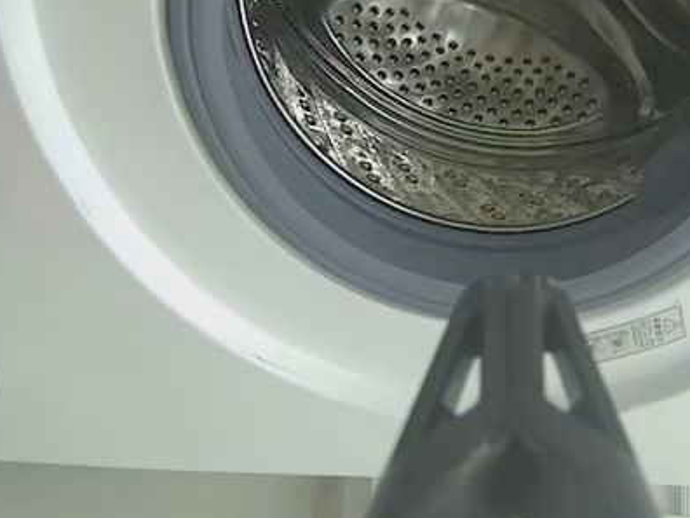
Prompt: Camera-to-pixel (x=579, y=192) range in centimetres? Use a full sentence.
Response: From the lens, pixel (x=579, y=192) is about 53.8 cm away.

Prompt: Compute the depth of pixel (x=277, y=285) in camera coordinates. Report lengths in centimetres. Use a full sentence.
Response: The depth of pixel (x=277, y=285) is 56.1 cm.

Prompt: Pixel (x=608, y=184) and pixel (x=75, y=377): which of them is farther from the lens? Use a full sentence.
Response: Measured from the camera, the farther of pixel (x=608, y=184) and pixel (x=75, y=377) is pixel (x=75, y=377).

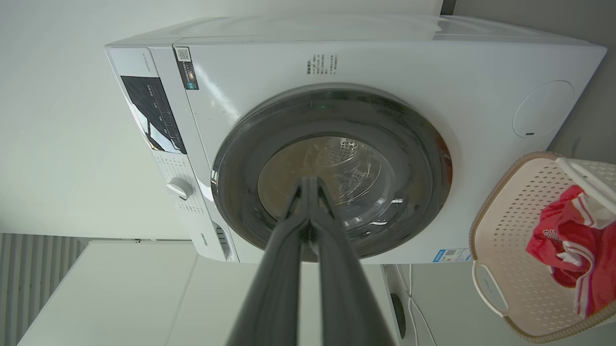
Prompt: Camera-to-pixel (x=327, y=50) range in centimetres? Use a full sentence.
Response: From the lens, pixel (x=327, y=50) is about 35.2 cm away.

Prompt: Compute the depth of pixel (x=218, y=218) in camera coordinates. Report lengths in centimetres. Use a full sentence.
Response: The depth of pixel (x=218, y=218) is 59.2 cm.

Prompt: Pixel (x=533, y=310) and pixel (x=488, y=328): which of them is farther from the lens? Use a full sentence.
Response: Measured from the camera, the farther of pixel (x=533, y=310) and pixel (x=488, y=328) is pixel (x=488, y=328).

